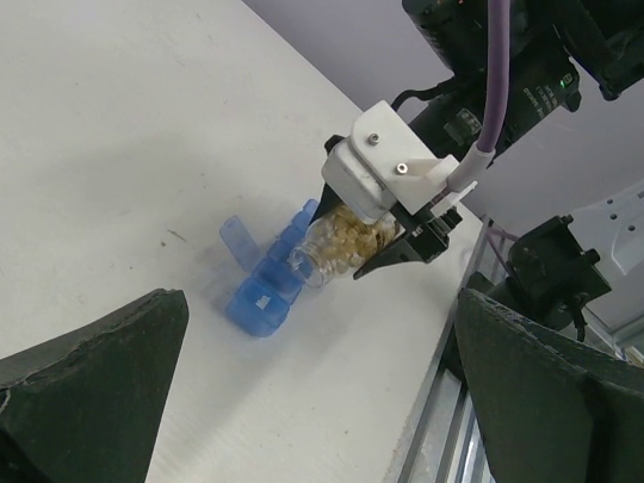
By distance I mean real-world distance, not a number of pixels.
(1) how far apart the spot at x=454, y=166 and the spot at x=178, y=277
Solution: 212 millimetres
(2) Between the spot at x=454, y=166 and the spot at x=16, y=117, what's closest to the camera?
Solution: the spot at x=454, y=166
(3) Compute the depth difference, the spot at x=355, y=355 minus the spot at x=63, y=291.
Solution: 110 millimetres
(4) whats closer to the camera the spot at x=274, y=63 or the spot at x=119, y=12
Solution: the spot at x=119, y=12
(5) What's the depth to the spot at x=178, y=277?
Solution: 335 millimetres
